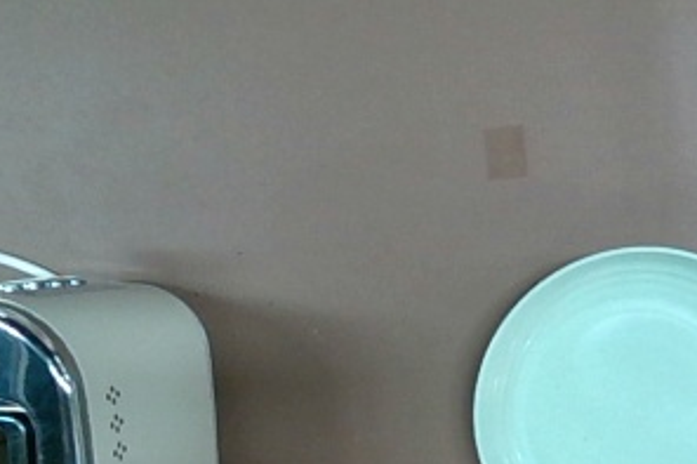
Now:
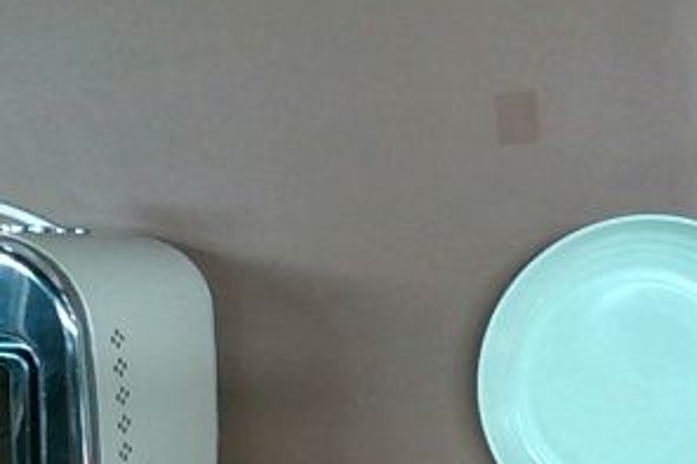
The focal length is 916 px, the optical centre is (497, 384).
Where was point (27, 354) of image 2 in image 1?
[23, 417]
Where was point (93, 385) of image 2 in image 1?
[89, 443]
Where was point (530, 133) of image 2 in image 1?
[520, 167]
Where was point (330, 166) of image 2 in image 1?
[322, 206]
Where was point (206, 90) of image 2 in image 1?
[196, 135]
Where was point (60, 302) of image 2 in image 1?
[53, 364]
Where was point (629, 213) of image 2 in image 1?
[621, 244]
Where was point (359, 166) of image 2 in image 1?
[350, 205]
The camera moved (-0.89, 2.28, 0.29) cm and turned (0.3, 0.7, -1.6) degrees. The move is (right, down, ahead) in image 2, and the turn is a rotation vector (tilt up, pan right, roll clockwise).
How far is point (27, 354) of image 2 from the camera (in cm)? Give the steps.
Same point in image 1: (23, 417)
Lens distortion: small
With the camera's turn undone = (23, 417) rotated by (-0.3, -0.7, 1.6) degrees = (8, 409)
Shift in y = 409 − 354 = 55 px
Pixels from centre = 409 − 384 = 25 px
Depth = (focal length × move down − pixels from centre × move ahead) / shift = (916 × 2.28 − 25 × 0.29) / 55 = (2088.48 − 7.25) / 55 = 2081.23 / 55 = 37.8 cm
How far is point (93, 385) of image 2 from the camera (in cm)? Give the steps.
Same point in image 1: (89, 443)
Lens distortion: small
With the camera's turn undone = (89, 443) rotated by (-0.3, -0.7, 1.6) degrees = (74, 437)
Shift in y = 437 − 385 = 52 px
Pixels from centre = 437 − 384 = 53 px
Depth = (focal length × move down − pixels from centre × move ahead) / shift = (916 × 2.28 − 53 × 0.29) / 52 = (2088.48 − 15.37) / 52 = 2073.11 / 52 = 39.9 cm
